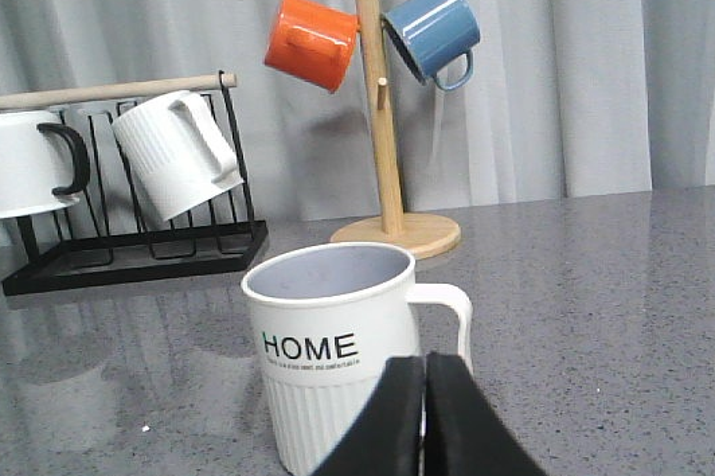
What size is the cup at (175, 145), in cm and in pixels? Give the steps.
Physical size ≈ 9.9 cm
Endpoints: (152, 99), (202, 200)
Size in the image = √((202 - 152)² + (200 - 99)²) = 113 px
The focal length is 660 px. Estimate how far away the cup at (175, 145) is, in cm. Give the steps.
Distance from the camera = focal length · physical size / size in the image = 660 · 9.9 / 113 = 57.8 cm
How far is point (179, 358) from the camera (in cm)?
46.1
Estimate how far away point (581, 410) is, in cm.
35.6
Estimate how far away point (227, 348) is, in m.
0.469
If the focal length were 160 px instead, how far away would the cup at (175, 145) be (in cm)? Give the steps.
Distance from the camera = focal length · physical size / size in the image = 160 · 9.9 / 113 = 14.0 cm
